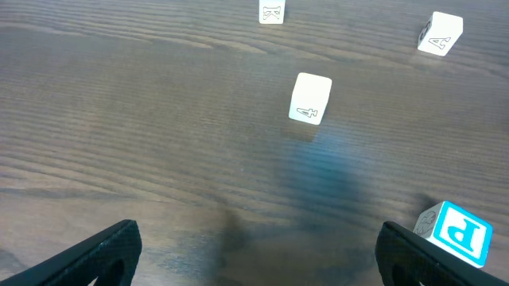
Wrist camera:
[request] I need the distance from the fingertips to the block @ <458, 231>. I need it in centimetres. A rough figure will do. Spell it out.
[reply] Fourteen centimetres
